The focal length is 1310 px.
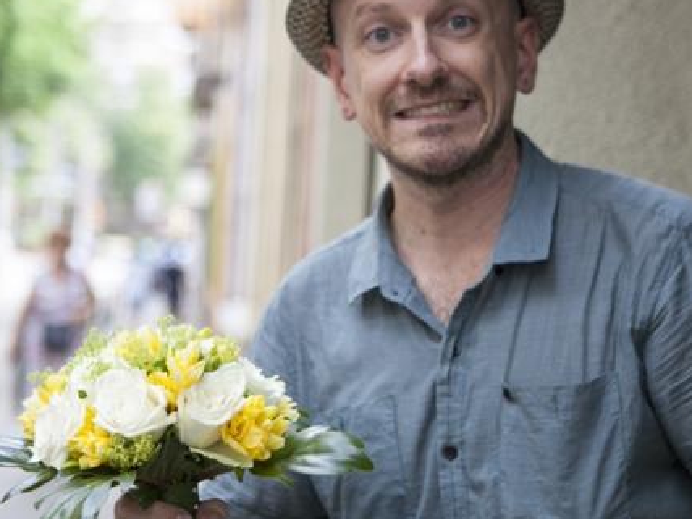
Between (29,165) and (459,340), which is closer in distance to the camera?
(459,340)

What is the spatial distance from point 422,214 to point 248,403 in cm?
69

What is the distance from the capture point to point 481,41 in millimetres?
2407

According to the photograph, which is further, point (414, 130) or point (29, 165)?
point (29, 165)

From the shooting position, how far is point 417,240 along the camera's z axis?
247cm

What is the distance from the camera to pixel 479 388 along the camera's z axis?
7.29 ft

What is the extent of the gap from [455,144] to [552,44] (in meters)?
0.99

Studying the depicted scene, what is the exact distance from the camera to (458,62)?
237 cm

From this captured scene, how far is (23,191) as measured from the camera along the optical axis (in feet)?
251

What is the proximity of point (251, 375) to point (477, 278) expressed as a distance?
538 mm

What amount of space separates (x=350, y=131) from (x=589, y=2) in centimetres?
326

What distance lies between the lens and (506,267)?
2300mm

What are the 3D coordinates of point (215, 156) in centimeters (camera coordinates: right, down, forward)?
(-297, -237, 3002)

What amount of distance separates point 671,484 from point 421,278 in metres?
0.59

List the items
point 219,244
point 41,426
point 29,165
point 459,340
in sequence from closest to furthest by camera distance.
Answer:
point 41,426 → point 459,340 → point 219,244 → point 29,165

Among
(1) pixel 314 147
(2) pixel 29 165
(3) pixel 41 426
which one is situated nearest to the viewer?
(3) pixel 41 426

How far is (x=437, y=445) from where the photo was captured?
223 centimetres

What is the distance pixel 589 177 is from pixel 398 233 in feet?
1.27

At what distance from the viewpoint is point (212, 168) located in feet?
108

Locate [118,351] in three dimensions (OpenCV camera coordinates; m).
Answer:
(-0.34, 0.14, 1.99)

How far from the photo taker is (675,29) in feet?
10.8

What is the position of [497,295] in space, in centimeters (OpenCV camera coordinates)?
(27, 6, 228)

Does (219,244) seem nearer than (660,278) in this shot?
No
